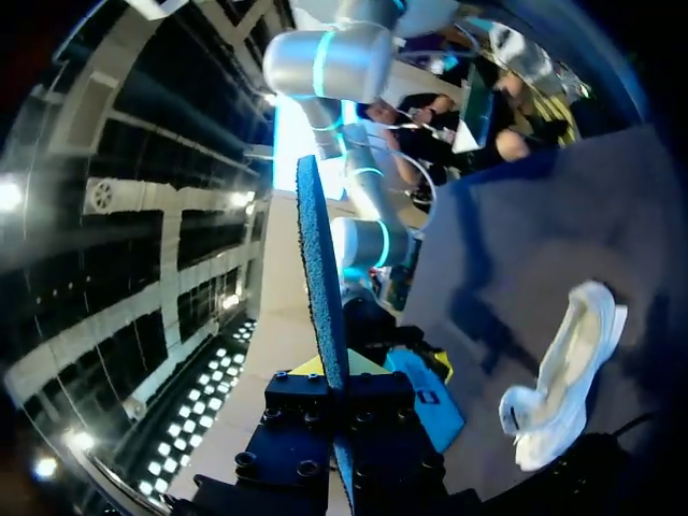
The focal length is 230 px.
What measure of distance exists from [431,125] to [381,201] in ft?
3.353

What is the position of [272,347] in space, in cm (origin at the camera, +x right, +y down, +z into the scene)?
(-82.9, 100.9, 249.4)

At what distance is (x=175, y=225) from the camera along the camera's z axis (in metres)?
3.917

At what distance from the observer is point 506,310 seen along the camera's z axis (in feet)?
1.268

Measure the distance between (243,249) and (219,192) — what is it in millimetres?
2284

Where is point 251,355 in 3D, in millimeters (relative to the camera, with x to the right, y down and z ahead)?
(-1079, 1092, 2387)

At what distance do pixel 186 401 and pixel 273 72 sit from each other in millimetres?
6426

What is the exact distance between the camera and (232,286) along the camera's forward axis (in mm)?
6804

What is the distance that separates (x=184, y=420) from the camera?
3405mm

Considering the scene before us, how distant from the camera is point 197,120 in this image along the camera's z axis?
135.44 inches

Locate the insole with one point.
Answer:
(319, 281)

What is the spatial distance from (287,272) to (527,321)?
2.410 meters

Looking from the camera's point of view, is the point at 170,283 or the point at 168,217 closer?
the point at 168,217

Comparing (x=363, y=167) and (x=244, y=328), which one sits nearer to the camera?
(x=363, y=167)

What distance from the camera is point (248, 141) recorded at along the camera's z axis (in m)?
5.468

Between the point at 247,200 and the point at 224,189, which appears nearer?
the point at 224,189

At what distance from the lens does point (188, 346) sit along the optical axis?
190.10 inches

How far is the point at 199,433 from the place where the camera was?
3335 millimetres
